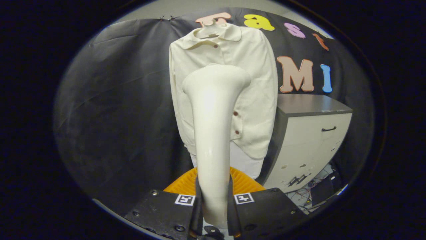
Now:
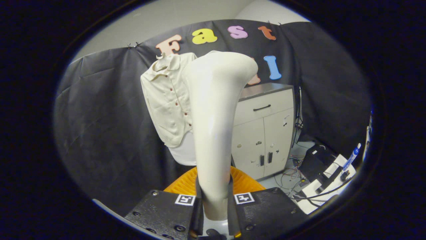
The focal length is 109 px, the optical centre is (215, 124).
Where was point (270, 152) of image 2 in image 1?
[304, 175]
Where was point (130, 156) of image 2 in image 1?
[132, 153]
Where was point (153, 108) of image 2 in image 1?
[181, 92]
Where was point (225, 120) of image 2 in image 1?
moved
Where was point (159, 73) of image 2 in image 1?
[204, 40]
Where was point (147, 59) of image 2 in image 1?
[181, 32]
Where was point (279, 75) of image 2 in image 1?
[330, 89]
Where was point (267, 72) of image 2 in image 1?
[321, 82]
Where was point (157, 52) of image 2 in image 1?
[196, 26]
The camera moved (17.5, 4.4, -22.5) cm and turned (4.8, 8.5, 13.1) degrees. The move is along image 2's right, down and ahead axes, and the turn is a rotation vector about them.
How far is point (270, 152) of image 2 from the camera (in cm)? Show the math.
Match in image 1: (304, 175)
Lens distortion: too large to triangulate
Depth ≈ 73.8 cm
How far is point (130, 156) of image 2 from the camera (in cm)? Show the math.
Match in image 1: (132, 153)
Lens distortion: too large to triangulate
Depth ≈ 56.7 cm
